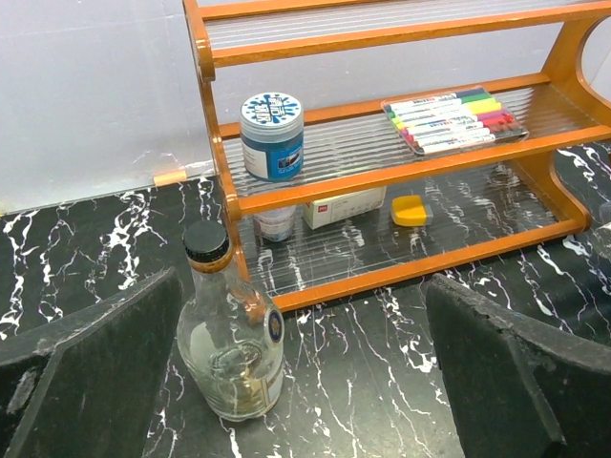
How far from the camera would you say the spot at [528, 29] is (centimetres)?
68.7 cm

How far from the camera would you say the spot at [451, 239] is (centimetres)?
58.6 cm

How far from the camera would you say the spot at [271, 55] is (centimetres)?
33.9 cm

